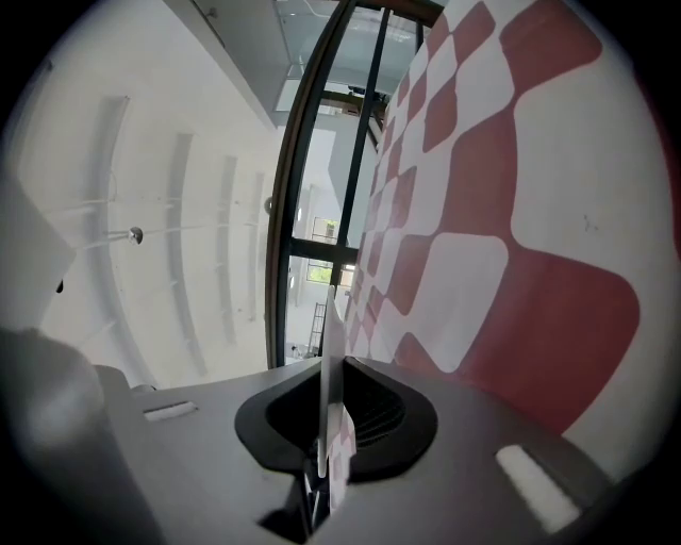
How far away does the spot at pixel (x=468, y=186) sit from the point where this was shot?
About 86 millimeters.
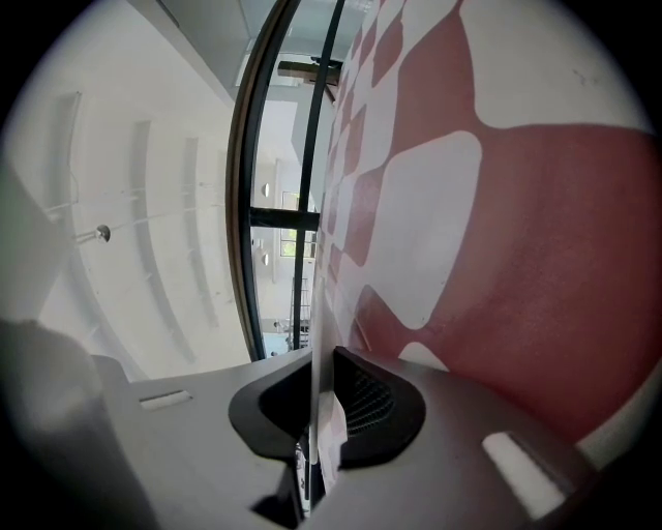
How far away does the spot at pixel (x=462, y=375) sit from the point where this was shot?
About 45 millimeters.
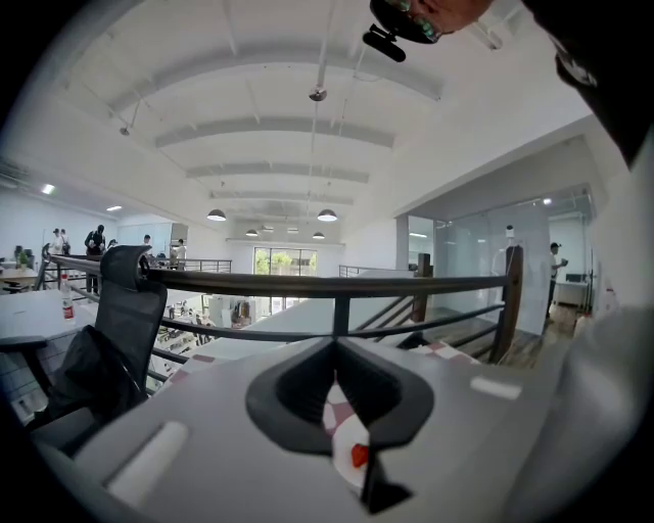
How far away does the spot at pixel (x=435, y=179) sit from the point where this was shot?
About 1780 millimeters.
